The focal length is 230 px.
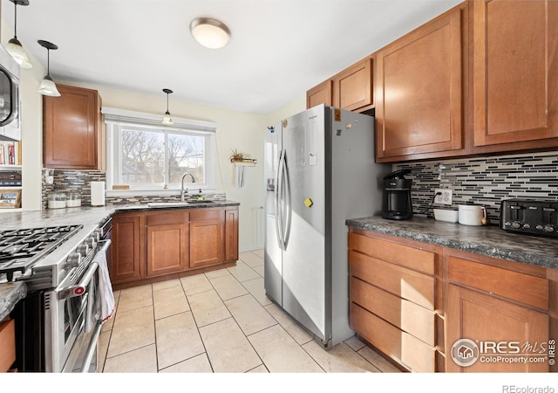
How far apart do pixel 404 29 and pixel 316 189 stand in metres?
1.44

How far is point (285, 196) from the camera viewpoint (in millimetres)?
1953

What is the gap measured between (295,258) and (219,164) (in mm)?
2347

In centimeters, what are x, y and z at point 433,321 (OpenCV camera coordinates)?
(84, 68, 124)

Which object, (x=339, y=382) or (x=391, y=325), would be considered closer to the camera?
(x=339, y=382)

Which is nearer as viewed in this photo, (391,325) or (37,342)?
(37,342)

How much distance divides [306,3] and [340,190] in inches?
51.1

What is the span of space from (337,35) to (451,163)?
1357mm

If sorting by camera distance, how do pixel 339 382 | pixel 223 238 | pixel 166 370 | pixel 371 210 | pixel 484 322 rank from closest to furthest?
pixel 339 382 < pixel 484 322 < pixel 166 370 < pixel 371 210 < pixel 223 238

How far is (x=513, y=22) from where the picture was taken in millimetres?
1176

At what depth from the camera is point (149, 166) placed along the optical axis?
127 inches

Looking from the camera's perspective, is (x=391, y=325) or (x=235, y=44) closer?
(x=391, y=325)

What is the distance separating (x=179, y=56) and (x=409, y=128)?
2.15 meters

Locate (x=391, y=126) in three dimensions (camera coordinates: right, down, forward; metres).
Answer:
(0.87, -0.54, 1.74)

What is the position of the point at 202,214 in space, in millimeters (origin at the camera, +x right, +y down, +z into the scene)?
(-993, 233, 2955)

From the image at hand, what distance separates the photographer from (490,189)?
1558 millimetres

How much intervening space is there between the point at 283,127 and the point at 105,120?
2429 mm

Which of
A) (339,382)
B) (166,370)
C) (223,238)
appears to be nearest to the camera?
(339,382)

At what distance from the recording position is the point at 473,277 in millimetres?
1085

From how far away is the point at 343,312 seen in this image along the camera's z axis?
1.71 meters

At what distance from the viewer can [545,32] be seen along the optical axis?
1.09 meters

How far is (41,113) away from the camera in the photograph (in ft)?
7.70

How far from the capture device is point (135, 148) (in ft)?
10.3
